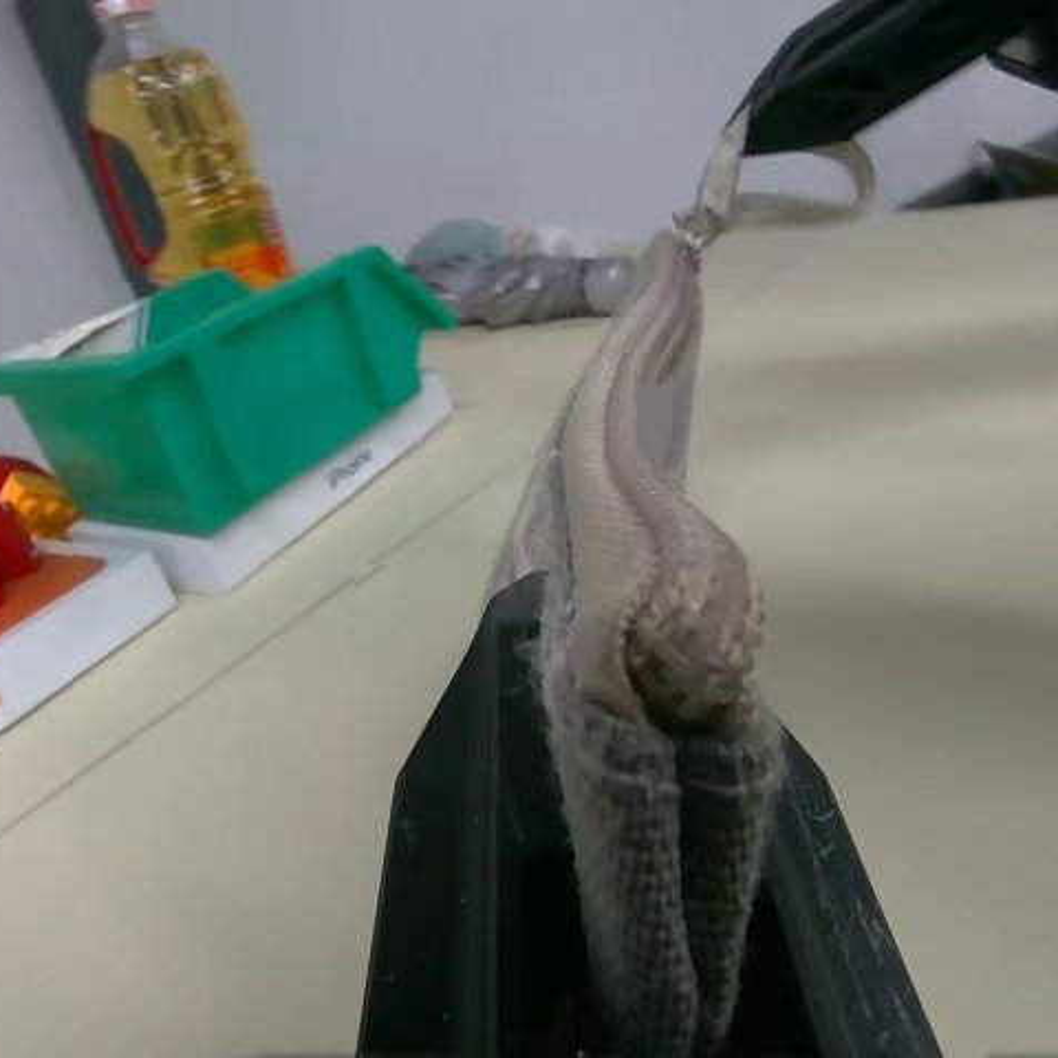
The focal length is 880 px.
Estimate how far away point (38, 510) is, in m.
0.38
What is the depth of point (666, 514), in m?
0.07
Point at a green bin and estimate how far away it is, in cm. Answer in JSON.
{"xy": [170, 435], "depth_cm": 32.1}
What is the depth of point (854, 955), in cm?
5.7
